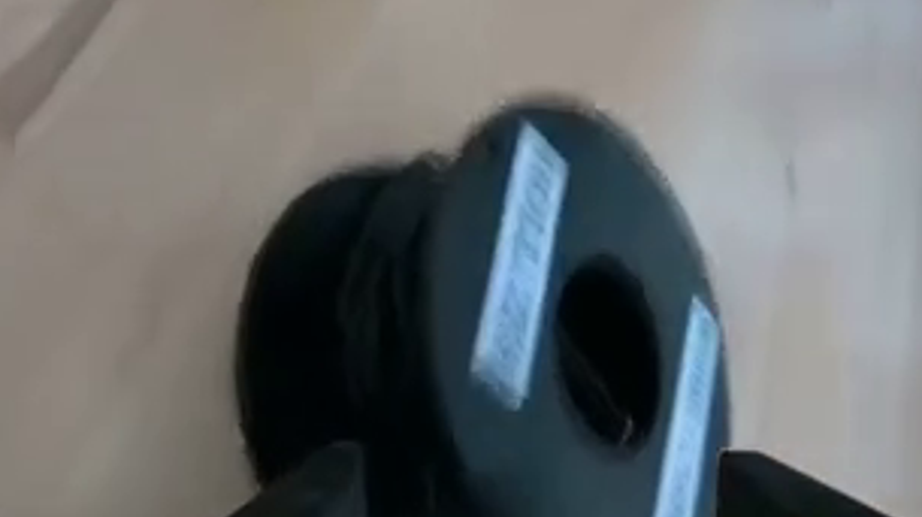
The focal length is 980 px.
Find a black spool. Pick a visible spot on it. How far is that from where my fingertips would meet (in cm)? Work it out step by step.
Where the fingertips would meet: pixel (549, 486), depth ~ 10.9 cm
Black spool: pixel (527, 361), depth ~ 11.1 cm
Ahead = object depth - fingertip depth = 11.1 - 10.9 = 0.2 cm
Right of the fingertips ~ -0.2 cm
Down from the fingertips ~ -1.4 cm
Distance = sqrt(ahead**2 + right**2 + down**2) = sqrt(0.2**2 + (-0.2)**2 + (-1.4)**2) = 1.4 cm
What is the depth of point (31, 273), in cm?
10.4
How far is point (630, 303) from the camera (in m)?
0.131
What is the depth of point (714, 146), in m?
0.238
